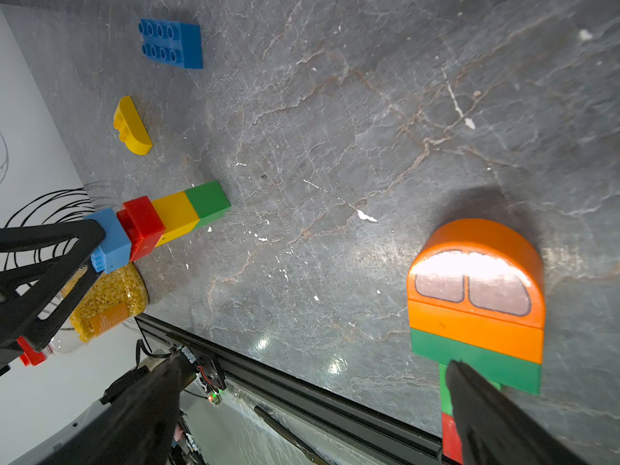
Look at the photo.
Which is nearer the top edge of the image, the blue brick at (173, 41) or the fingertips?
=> the blue brick at (173, 41)
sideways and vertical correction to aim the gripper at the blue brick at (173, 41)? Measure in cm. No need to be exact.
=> left by 12, up by 11
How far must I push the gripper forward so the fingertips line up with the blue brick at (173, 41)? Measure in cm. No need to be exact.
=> 21
